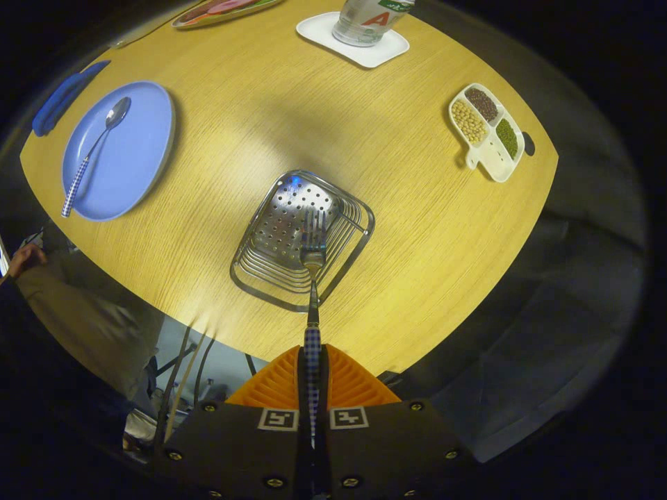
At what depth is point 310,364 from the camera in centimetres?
11.6

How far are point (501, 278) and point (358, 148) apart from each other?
0.380m

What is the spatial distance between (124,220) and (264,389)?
286mm

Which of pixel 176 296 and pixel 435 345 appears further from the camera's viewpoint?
pixel 435 345

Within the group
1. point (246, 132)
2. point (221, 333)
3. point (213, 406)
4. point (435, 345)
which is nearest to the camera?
point (213, 406)

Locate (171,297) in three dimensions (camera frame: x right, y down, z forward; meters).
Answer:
(-0.215, 0.071, 0.242)

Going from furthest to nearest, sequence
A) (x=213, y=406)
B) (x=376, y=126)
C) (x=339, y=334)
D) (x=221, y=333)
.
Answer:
(x=339, y=334), (x=221, y=333), (x=376, y=126), (x=213, y=406)

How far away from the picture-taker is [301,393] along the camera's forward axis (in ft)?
0.266

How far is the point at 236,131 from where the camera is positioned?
7.89 inches

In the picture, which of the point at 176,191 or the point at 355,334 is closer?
the point at 176,191

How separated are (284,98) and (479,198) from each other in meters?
0.309

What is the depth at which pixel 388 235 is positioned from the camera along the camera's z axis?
0.278 meters

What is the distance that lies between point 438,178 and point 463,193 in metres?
0.053

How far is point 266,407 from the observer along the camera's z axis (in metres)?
0.068

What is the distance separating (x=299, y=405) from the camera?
7.2 cm

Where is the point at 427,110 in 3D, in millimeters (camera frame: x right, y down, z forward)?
(131, -215, 232)

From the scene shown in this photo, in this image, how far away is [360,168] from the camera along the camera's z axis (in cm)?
24.4

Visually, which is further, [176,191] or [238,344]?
[238,344]

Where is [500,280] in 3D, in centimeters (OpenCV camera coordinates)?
(33.3, 6.3, 35.9)

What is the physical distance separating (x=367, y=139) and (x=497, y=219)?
0.264 m

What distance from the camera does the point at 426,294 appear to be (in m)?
0.326

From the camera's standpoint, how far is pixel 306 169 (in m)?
0.232

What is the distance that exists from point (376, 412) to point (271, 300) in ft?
0.751
